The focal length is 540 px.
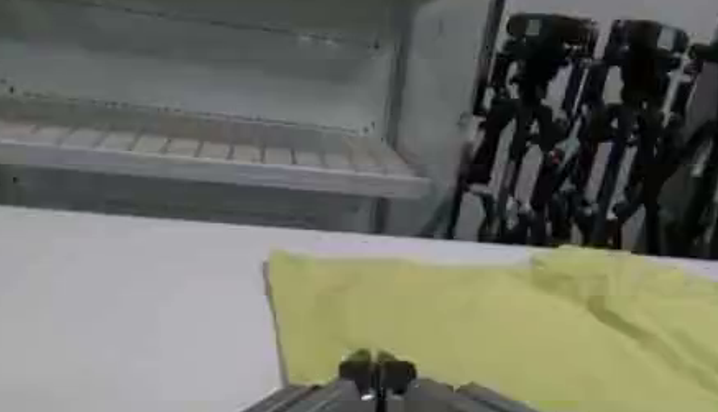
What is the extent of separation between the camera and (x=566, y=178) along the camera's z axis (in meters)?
1.233

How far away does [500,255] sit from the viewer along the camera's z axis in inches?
20.82

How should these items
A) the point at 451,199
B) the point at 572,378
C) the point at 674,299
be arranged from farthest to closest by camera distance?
1. the point at 451,199
2. the point at 674,299
3. the point at 572,378

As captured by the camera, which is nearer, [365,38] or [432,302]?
[432,302]

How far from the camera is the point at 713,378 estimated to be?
0.368m

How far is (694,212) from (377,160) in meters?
0.831

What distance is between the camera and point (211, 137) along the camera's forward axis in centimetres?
105.3

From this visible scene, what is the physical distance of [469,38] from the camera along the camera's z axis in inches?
35.41

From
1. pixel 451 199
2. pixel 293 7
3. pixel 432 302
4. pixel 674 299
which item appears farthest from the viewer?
pixel 293 7

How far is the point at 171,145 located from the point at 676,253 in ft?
4.012

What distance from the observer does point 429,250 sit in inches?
20.13

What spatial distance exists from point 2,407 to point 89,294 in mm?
112

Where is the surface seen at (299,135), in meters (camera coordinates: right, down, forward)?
(-0.129, -0.152, 1.187)

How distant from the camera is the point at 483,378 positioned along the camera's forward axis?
327 mm

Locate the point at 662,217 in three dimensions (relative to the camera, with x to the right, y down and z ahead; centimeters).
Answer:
(80.1, 3.1, 144.7)

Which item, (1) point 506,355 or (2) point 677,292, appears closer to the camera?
(1) point 506,355

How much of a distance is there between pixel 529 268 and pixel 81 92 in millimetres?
1054

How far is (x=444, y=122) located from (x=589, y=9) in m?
0.874

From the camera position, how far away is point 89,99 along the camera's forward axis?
1175mm

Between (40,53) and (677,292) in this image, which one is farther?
(40,53)

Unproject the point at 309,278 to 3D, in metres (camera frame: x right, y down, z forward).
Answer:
(-0.038, 0.056, 0.415)

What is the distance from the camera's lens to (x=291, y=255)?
44.6 cm

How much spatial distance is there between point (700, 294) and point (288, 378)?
0.416 meters
